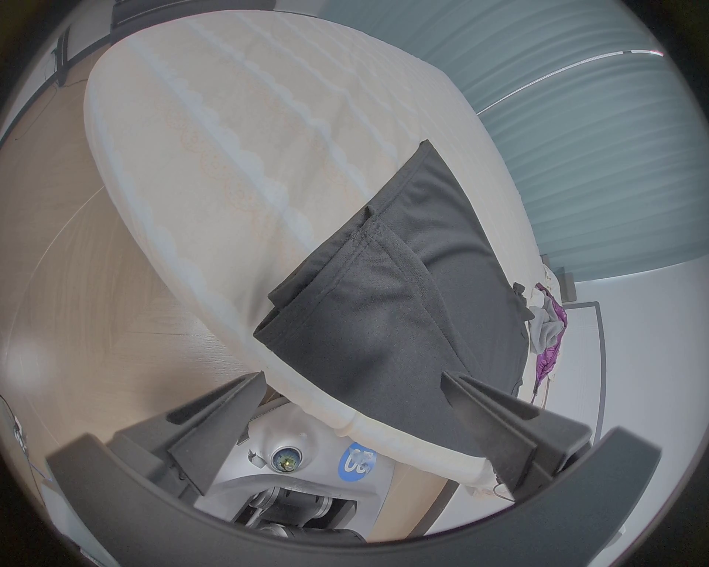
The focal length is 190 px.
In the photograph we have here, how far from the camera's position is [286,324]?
4.33 inches

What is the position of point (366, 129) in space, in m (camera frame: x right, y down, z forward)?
(0.013, -0.169, 0.176)

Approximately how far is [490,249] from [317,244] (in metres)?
0.328

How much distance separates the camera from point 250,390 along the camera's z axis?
78mm

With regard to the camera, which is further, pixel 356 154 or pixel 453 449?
pixel 453 449

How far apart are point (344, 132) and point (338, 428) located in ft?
0.947

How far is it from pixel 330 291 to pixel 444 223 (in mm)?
177

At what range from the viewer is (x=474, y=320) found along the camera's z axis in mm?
237

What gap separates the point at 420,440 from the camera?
0.553ft

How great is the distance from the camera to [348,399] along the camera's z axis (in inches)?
4.97

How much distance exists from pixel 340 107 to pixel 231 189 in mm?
153

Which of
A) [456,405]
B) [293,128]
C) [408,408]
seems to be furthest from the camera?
[408,408]

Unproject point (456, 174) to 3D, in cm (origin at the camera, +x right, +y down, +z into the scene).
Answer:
(18.2, -19.2, 28.7)

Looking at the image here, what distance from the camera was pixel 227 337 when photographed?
0.108 m

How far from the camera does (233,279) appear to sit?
103 mm

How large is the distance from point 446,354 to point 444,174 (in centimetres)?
24.1

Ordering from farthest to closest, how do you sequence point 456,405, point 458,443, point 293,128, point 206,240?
point 458,443
point 293,128
point 206,240
point 456,405

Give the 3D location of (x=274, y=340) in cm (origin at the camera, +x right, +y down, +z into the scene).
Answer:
(-4.7, 3.4, 10.6)

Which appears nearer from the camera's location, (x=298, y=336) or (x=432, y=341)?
(x=298, y=336)

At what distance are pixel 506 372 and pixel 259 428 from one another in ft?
1.574

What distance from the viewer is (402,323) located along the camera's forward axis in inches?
6.20

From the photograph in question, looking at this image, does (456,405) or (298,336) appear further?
(298,336)

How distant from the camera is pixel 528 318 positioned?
43.1cm
